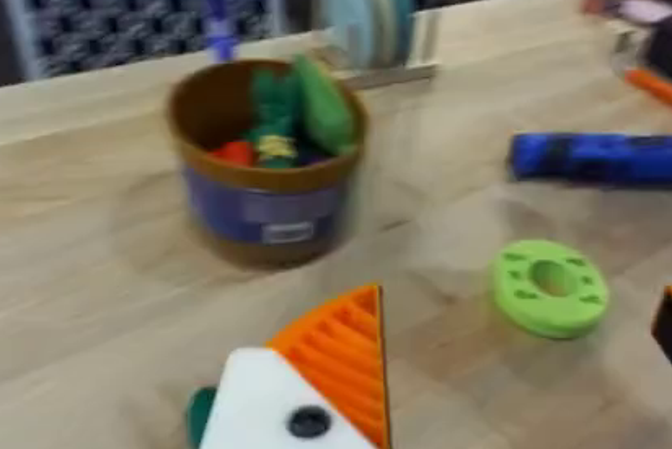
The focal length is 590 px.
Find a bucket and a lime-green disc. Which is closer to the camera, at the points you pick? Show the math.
Bucket: pixel (268, 211), depth ≈ 38.9 cm
Lime-green disc: pixel (547, 281), depth ≈ 47.0 cm
Depths: 38.9 < 47.0
Closer: bucket
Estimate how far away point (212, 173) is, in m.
0.371
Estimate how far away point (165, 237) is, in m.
0.448
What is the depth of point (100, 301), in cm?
40.1
